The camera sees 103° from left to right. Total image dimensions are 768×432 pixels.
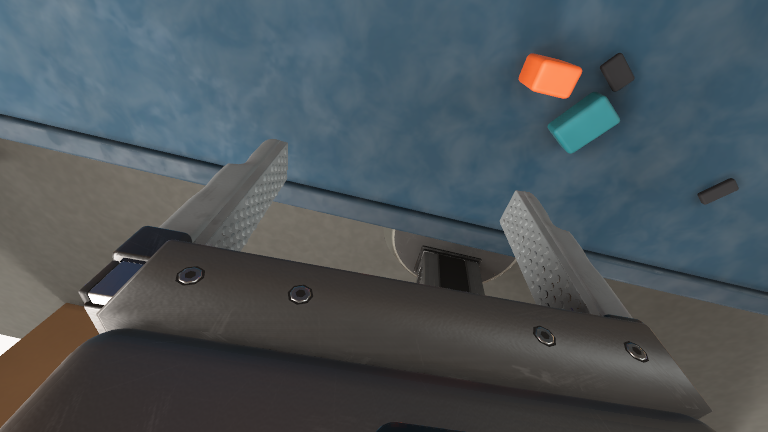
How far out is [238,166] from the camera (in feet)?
0.376

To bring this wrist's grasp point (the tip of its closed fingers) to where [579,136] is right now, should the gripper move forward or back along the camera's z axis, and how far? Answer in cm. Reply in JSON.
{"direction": "forward", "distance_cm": 20.0}

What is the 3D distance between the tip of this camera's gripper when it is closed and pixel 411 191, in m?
0.301

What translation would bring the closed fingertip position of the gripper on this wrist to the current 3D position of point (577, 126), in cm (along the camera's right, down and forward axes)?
(21.1, -8.5, 19.4)

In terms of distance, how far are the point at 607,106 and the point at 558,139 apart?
0.055m

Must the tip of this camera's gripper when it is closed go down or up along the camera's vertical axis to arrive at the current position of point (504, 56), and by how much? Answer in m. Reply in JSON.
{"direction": "up", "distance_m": 0.163}

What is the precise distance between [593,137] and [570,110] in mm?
40

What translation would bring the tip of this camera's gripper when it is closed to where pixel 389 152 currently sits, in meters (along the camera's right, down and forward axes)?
(-0.001, -0.071, 0.269)

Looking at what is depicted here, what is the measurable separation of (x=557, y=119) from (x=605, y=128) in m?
0.050

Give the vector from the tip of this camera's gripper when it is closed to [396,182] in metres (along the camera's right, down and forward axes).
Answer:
(0.010, -0.033, 0.293)

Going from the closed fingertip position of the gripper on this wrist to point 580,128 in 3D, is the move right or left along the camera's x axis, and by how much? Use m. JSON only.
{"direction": "right", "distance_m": 0.215}

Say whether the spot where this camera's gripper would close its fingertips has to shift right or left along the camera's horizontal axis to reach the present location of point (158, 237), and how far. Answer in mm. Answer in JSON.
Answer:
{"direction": "left", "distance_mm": 64}

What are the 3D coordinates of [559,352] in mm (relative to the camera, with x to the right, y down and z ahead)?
(35, 27, 61)

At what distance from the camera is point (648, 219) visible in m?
0.432

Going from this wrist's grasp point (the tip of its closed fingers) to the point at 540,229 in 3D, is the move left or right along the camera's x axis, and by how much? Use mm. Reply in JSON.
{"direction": "right", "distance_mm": 55}

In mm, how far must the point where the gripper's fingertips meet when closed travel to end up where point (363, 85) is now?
269

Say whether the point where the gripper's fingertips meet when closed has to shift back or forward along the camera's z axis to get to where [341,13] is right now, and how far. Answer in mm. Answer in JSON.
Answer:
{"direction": "forward", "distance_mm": 186}

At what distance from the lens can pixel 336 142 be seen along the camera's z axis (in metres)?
0.421

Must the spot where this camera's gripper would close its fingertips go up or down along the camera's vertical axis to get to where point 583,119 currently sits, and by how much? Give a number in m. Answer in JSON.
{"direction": "up", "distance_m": 0.092}

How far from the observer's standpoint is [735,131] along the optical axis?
0.357 m
